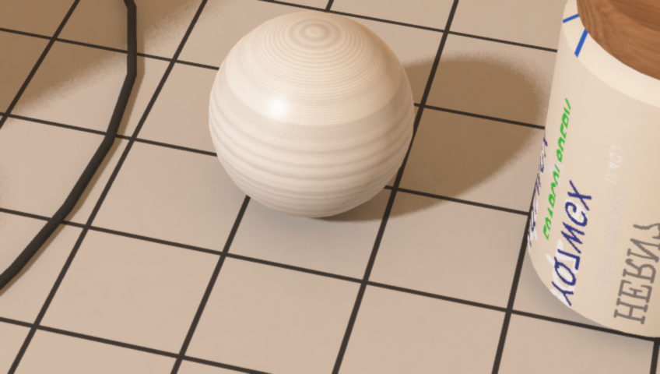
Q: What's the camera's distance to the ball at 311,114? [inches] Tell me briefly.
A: In this image, the depth of the ball at 311,114 is roughly 20.4 inches.
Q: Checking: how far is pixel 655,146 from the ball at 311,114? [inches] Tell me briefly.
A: The distance separating pixel 655,146 and the ball at 311,114 is roughly 4.2 inches.
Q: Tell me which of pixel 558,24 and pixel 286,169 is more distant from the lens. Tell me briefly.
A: Of pixel 558,24 and pixel 286,169, the more distant from the viewpoint is pixel 558,24.
